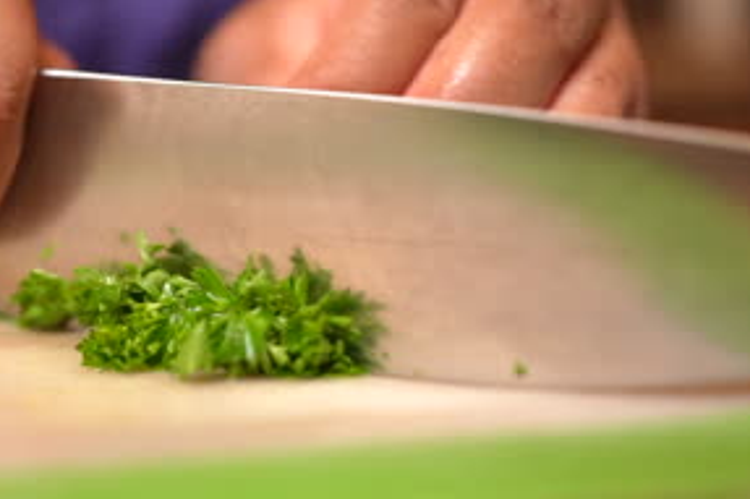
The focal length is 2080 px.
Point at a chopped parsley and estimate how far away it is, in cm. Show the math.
Pixel: (205, 317)
Edges: (14, 299), (380, 330)
Span in pixels = √((380 − 14)² + (330 − 299)²) = 367 px
Real span ≈ 6.3 cm
Distance from the camera = focal length × real span / span in pixels = 2080 × 6.3 / 367 = 35.7 cm
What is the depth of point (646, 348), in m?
0.34
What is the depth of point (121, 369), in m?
0.36
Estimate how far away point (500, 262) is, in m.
0.35
